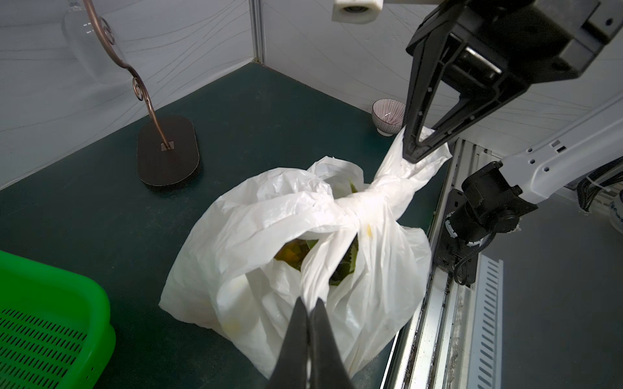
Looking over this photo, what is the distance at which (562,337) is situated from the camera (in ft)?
1.132

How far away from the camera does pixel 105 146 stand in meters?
0.489

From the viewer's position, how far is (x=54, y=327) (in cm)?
29.4

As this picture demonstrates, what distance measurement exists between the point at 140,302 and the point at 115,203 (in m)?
0.195

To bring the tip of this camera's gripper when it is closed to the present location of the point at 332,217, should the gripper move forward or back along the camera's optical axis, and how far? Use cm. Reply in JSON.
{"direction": "forward", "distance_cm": 2.0}

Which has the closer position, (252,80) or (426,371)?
(426,371)

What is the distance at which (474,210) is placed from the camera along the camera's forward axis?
0.369 metres

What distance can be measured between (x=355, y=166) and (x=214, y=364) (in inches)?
12.19

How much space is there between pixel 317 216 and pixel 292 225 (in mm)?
14

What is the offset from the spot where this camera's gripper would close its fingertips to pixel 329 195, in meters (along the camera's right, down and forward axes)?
(0.013, -0.046, 0.033)

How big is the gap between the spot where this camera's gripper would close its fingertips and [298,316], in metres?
0.016

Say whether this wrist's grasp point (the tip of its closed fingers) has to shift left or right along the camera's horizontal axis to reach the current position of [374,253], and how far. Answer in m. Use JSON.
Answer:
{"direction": "right", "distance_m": 0.038}

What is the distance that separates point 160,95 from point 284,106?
0.334m

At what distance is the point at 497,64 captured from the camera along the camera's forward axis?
0.139 m

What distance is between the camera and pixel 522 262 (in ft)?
1.360

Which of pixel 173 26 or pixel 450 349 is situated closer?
pixel 450 349

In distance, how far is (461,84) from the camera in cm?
15.9

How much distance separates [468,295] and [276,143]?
0.479m

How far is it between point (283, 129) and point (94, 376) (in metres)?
0.513

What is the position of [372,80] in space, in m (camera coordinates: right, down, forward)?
(0.192, -0.301, 0.654)

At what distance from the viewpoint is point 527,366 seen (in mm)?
319

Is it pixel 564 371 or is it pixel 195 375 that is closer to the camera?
pixel 195 375

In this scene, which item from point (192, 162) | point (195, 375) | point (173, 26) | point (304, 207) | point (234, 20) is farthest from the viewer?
point (234, 20)

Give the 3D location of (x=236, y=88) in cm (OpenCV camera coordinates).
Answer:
(-21.9, -28.5, 67.0)

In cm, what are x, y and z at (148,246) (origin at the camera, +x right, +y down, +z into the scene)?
(-27.2, 9.3, 37.3)

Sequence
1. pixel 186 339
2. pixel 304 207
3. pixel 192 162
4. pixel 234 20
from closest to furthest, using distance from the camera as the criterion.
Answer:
pixel 304 207 < pixel 186 339 < pixel 192 162 < pixel 234 20

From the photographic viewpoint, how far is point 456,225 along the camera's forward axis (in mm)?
414
